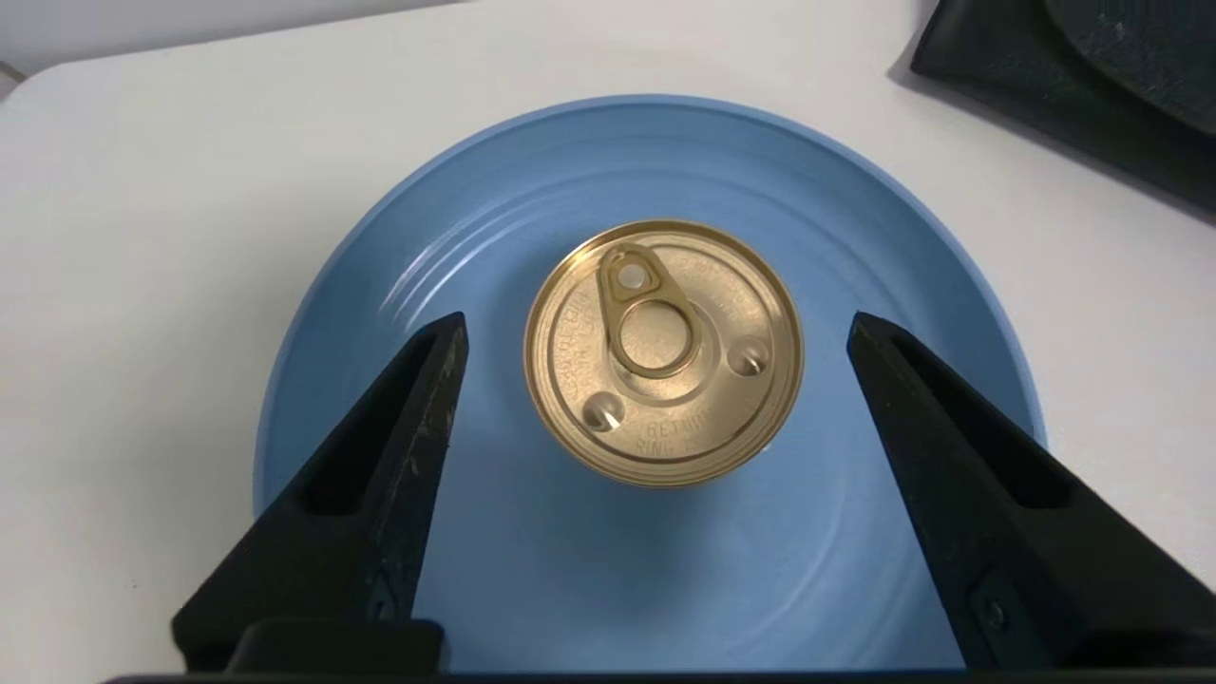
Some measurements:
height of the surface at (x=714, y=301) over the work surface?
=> 4.4 centimeters
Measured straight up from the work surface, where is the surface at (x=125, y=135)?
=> 0.0 centimeters
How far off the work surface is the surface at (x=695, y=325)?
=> 4.5 centimeters
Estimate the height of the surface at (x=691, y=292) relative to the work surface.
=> 4.4 centimeters
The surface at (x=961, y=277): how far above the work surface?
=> 2.7 centimeters
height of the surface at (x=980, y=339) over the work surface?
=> 2.5 centimeters
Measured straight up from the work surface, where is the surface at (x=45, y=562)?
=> 0.0 centimeters
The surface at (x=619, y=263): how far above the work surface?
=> 4.5 centimeters
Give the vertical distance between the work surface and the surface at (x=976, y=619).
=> 9.6 centimeters
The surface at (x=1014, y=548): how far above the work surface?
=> 10.8 centimeters
